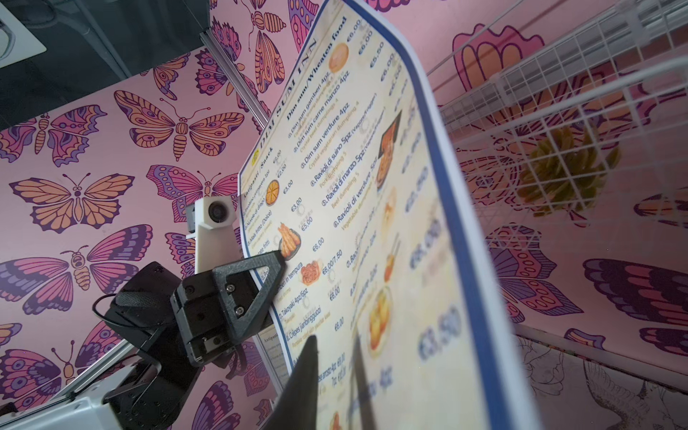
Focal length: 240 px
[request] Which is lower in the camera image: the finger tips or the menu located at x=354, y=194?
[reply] the finger tips
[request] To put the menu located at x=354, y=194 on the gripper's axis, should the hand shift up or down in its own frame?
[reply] up
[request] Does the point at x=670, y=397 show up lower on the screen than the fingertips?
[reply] yes
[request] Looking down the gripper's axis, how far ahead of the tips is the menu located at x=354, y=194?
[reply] 70 millimeters
